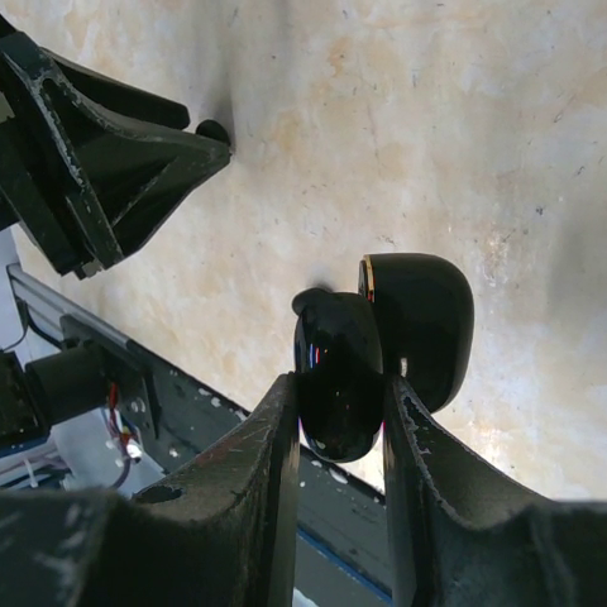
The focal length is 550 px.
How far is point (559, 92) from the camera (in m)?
0.16
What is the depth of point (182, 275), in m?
0.37
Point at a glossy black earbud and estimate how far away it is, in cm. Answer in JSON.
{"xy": [335, 334], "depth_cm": 12.5}
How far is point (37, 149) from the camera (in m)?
0.19
